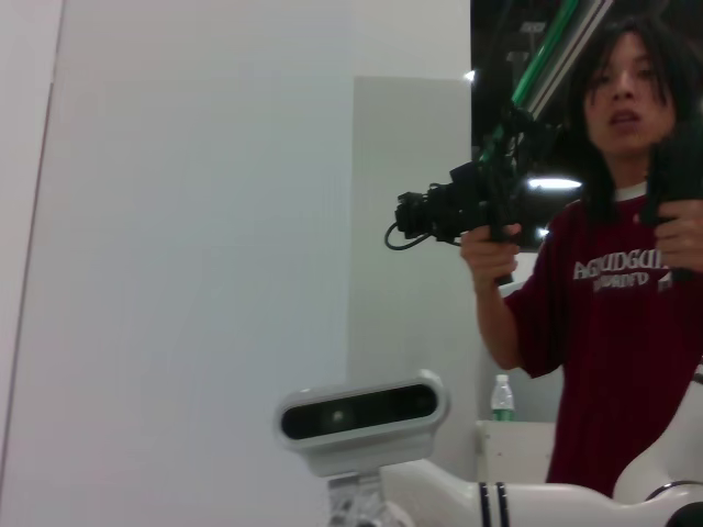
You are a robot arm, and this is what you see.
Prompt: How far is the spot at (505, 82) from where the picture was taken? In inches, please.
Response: 207.4 inches

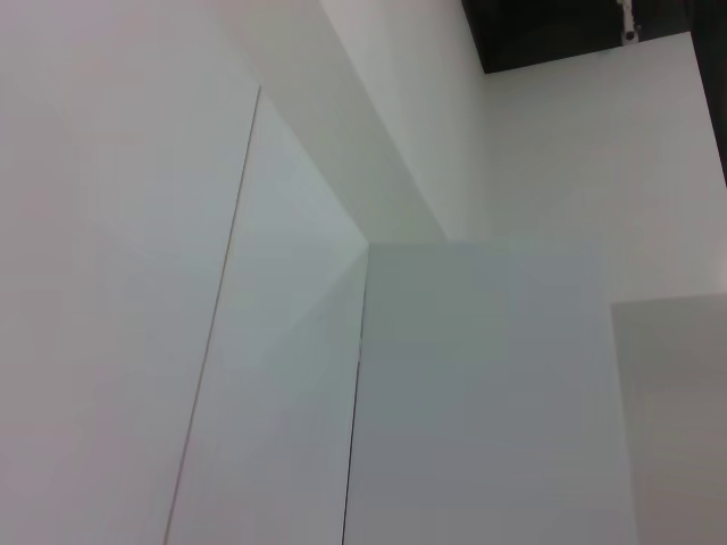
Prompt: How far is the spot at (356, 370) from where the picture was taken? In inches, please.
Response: 43.3 inches

